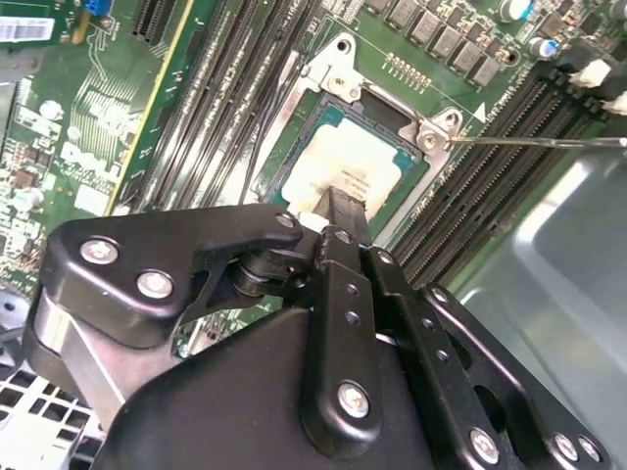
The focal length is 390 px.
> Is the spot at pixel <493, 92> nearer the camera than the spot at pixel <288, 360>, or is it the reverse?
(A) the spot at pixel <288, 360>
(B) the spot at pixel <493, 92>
A
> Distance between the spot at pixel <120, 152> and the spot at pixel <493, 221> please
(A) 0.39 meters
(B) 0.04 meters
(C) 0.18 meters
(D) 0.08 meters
C
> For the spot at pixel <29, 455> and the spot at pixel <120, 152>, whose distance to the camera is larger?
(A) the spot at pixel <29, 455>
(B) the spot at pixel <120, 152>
A
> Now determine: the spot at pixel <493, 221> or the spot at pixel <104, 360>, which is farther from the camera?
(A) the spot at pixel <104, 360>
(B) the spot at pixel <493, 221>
B
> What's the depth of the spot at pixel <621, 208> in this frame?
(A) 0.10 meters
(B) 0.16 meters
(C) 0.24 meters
B
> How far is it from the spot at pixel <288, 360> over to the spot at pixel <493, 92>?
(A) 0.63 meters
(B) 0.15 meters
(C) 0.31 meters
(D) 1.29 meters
B
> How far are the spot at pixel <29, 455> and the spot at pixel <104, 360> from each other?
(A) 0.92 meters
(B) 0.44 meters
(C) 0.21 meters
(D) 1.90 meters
C
